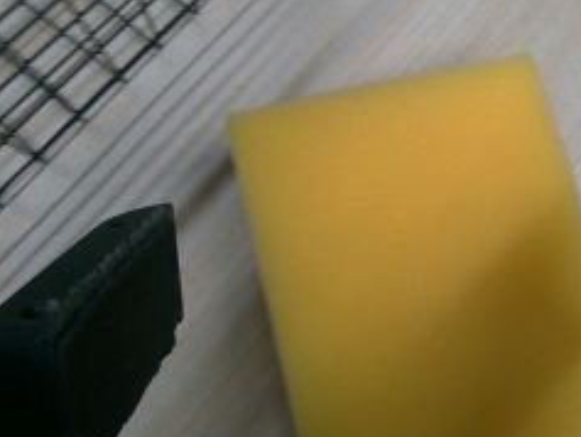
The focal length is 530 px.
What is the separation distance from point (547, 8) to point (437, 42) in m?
0.035

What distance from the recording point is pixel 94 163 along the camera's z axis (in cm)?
13.8

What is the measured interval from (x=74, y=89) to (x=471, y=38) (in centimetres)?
10.6

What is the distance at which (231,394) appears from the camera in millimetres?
130

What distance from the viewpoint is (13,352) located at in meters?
0.064

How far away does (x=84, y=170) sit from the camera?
13.7 centimetres

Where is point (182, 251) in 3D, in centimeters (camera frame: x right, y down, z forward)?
(-2.6, 0.8, 13.5)

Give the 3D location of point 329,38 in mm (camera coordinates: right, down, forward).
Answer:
(11, -49, 142)

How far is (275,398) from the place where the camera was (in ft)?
0.425

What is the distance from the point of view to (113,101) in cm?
14.0

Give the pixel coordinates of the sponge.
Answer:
(427, 268)

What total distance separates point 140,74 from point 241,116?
3.5cm

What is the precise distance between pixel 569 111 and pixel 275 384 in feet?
0.349

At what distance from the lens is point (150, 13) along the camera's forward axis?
5.62 inches

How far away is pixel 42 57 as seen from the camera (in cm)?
14.1
